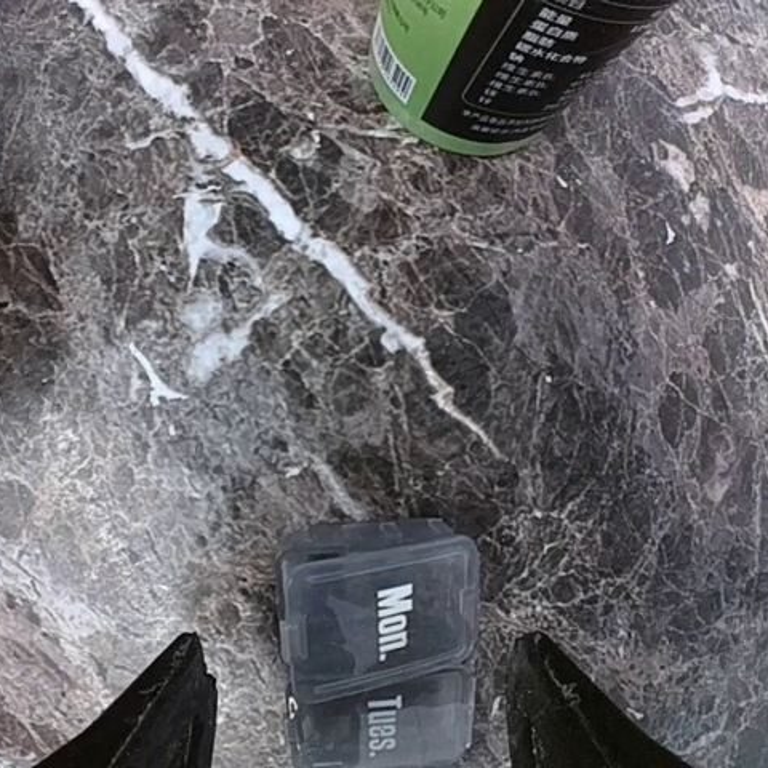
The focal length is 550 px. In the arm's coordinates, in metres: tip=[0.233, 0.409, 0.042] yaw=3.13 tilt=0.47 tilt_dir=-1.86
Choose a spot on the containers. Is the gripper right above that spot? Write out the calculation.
Containers: at (380, 616)
Spot straight below the gripper: (361, 663)
Gap right in the image ~ 0.003 m
Gap up in the image ~ 0.011 m
Image right, in the arm's axes = (cos(yaw), sin(yaw)) = (cos(3.13), sin(3.13)) = (-1.000, 0.012)
Image up, in the arm's axes = (-sin(yaw), cos(yaw)) = (-0.012, -1.000)
Move = gap right * image right + gap up * image up = 0.003 * (-1.000, 0.012) + 0.011 * (-0.012, -1.000) = (-0.003, -0.011) m
Goal = tip + move = (0.233, 0.409) + (-0.003, -0.011) = (0.230, 0.398) m
Distance to move = sqrt((-0.003)**2 + (-0.011)**2) = 0.011 m
Lined up (within 0.02 m)? 0.011 < 0.02, so yes
